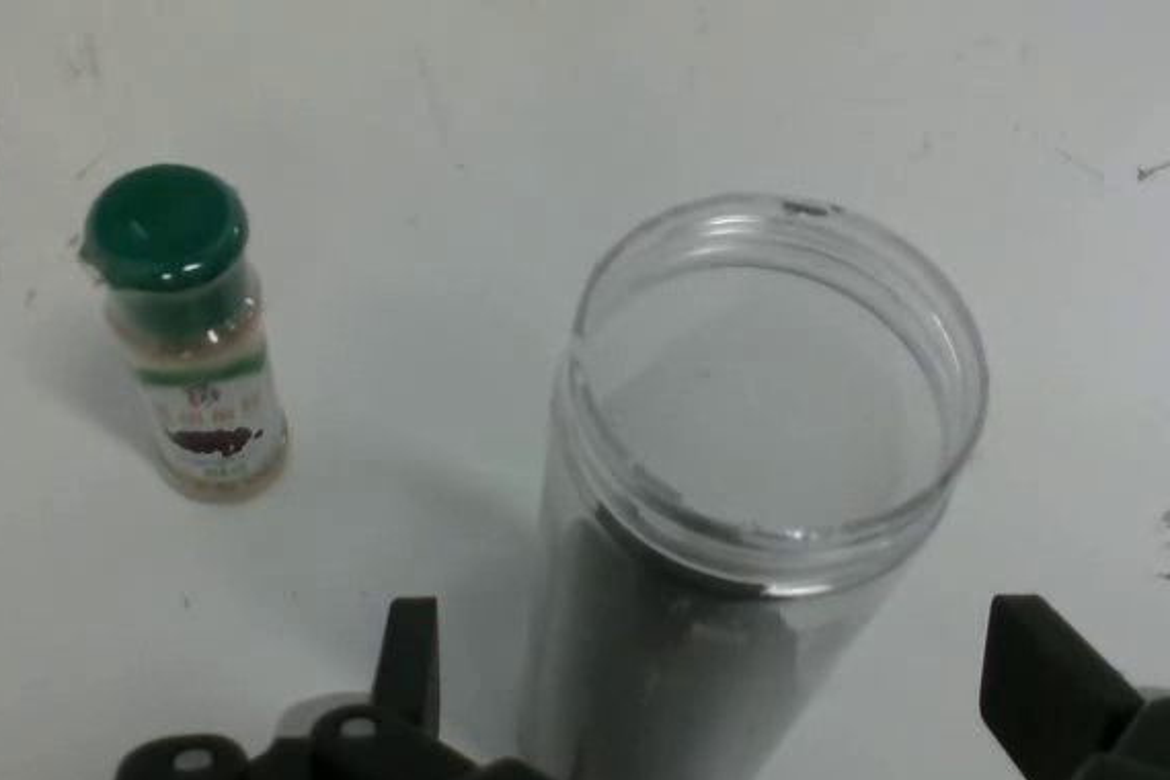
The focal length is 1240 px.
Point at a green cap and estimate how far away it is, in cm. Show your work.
Pixel: (169, 224)
Edges: (161, 165), (167, 337)
Size in pixels = sqrt((167 - 161)^2 + (337 - 165)^2) = 172 px
True size: about 4.0 cm
Depth = focal length * true size / size in pixels = 1240 * 4.0 / 172 = 28.8 cm
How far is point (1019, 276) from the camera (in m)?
0.408
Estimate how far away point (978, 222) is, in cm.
41.9
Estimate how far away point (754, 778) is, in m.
0.320
